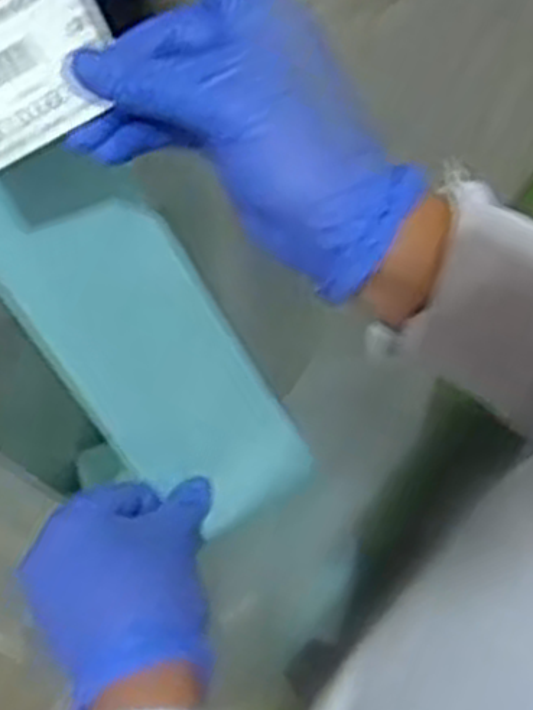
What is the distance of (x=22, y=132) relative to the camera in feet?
1.26

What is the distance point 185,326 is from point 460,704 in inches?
10.59

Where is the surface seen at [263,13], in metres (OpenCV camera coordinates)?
(-0.001, -0.116, 0.380)

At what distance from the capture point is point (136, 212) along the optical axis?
1.580ft

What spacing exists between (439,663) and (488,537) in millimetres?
36

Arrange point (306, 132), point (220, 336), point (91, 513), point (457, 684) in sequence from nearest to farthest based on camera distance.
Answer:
point (457, 684) → point (306, 132) → point (91, 513) → point (220, 336)

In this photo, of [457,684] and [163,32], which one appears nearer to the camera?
[457,684]

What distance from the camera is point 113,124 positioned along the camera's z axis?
392 mm

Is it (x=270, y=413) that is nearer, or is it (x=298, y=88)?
(x=298, y=88)

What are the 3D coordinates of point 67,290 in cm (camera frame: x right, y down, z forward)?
(-8.5, -2.7, 48.0)

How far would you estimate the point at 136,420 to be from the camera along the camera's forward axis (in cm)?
51.0

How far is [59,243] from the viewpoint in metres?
0.47

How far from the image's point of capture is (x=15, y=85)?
378mm

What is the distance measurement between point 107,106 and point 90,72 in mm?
13

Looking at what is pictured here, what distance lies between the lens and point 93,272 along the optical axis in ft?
1.59

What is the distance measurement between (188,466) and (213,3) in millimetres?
220

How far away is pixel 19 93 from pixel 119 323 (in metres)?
0.14

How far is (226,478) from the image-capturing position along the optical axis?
0.53 meters

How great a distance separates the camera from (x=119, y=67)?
378 mm

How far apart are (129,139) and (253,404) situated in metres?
0.17

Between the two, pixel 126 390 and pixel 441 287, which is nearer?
pixel 441 287

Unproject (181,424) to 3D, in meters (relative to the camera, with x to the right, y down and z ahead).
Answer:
(-0.039, 0.033, 0.519)

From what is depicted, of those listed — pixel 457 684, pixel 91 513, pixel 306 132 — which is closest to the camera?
pixel 457 684
